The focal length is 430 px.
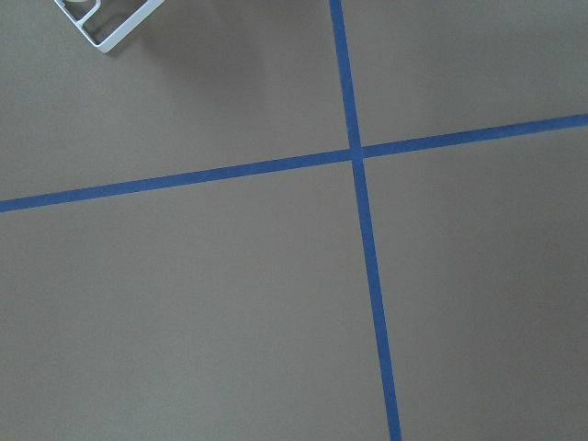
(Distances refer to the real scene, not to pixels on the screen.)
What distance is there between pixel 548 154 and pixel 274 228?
0.23 metres

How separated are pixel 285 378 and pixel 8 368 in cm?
24.8

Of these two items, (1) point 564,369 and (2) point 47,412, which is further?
(2) point 47,412

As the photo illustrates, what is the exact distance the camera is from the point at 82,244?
14.70 inches

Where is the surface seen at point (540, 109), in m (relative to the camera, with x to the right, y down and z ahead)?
(0.202, -0.093, 0.349)

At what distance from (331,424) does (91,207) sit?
0.918 feet

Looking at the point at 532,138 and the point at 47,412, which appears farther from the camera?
the point at 47,412

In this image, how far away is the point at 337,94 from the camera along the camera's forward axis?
1.174 feet

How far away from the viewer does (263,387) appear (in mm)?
368

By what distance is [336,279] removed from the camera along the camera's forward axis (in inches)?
14.26

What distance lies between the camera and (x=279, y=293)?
365 millimetres

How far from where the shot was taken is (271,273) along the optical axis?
0.36 m

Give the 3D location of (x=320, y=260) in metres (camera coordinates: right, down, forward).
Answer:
(0.022, 0.032, 0.363)

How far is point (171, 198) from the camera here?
0.37 m

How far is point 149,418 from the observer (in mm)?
374

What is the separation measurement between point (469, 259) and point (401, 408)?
0.14 metres

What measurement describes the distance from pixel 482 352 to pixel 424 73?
0.24 metres

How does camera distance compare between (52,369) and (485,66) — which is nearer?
(485,66)

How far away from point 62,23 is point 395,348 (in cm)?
40.0

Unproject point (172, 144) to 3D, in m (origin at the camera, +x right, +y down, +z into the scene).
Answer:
(-0.105, -0.067, 0.367)

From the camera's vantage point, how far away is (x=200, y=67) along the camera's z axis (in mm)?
363
